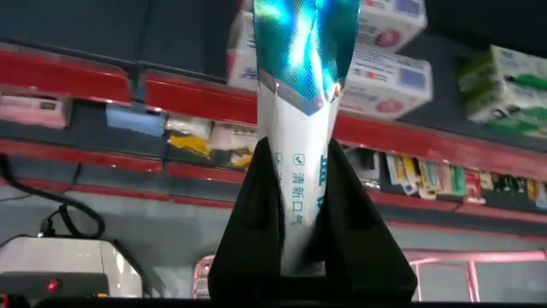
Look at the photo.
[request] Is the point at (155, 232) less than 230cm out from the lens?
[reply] Yes
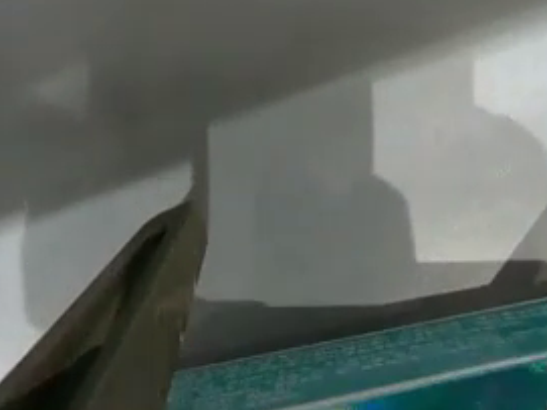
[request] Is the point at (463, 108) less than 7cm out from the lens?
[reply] No
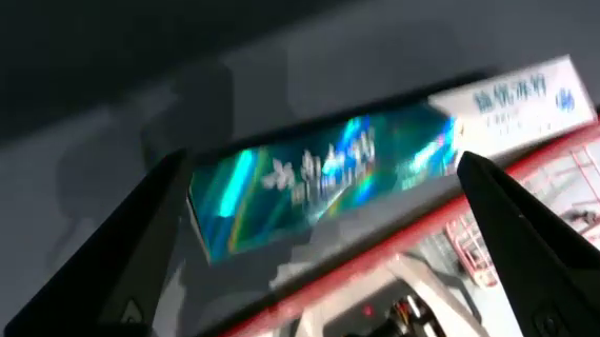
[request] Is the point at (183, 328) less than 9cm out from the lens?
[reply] No
